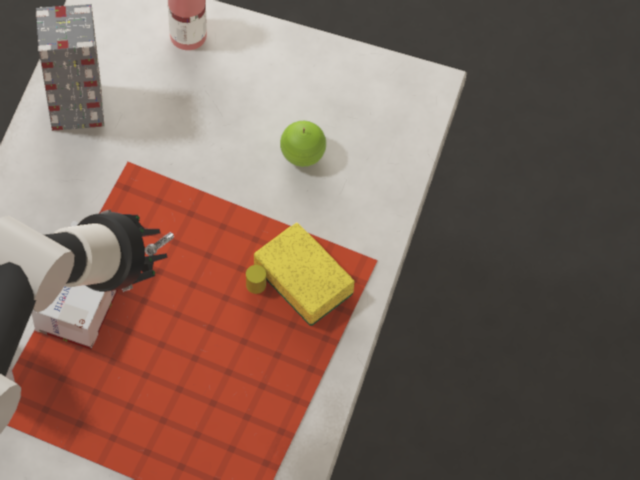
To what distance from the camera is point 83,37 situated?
258.0 cm

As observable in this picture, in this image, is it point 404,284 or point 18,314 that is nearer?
point 18,314

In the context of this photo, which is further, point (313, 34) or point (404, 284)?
point (404, 284)

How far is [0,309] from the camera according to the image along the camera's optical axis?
6.839ft

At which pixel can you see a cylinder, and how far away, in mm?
(255, 279), 2607 mm

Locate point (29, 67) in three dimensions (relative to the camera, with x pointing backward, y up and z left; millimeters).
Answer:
(-3777, 307, 517)

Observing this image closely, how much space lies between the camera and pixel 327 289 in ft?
8.527

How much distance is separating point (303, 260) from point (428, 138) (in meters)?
0.259

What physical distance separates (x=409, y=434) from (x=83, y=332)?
1.034 meters

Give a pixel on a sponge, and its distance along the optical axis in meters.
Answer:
[304,274], 2.608 meters

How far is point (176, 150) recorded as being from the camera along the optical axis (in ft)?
8.949

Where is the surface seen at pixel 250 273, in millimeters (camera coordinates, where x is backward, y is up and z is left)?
(-2611, -41, 86)

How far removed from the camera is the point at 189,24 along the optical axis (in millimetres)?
2746

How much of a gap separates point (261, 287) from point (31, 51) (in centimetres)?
131.4

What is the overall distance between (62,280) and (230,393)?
0.451 metres

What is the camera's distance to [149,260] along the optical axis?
232.0cm

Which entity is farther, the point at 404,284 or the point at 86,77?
the point at 404,284

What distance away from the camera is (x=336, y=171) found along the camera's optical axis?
8.924ft

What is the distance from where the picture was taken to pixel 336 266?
261.4 centimetres
